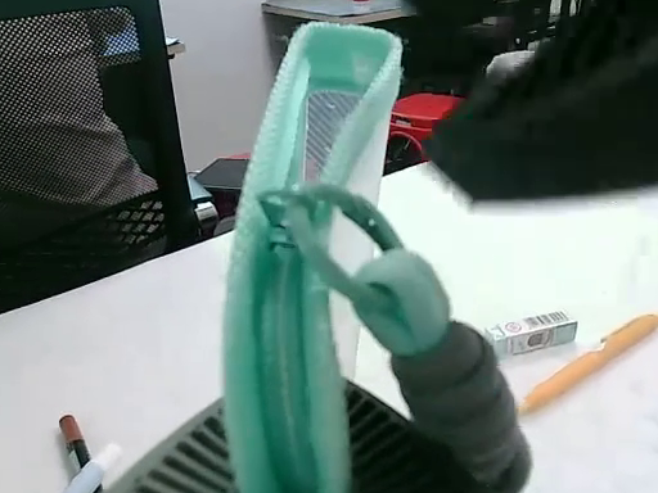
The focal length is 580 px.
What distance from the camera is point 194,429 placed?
0.10 m

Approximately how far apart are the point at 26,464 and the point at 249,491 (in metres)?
0.29

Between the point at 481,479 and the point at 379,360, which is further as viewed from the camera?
the point at 379,360

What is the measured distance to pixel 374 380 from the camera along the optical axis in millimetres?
388

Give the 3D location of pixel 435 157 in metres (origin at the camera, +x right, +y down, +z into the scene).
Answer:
(0.015, -0.013, 0.084)

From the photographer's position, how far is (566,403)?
0.38 meters

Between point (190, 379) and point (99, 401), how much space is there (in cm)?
5.5

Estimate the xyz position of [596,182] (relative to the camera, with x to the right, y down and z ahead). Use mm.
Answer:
(31, -7, 68)

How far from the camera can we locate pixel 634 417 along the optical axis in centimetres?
36.7

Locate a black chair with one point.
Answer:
[35, 109]

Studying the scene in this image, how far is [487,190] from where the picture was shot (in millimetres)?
77

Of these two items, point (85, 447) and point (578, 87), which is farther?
point (85, 447)

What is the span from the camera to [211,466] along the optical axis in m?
0.09

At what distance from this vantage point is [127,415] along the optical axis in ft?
1.12

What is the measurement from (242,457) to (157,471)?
0.02m

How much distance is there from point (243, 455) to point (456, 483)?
0.03m

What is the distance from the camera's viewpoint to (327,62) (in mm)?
166
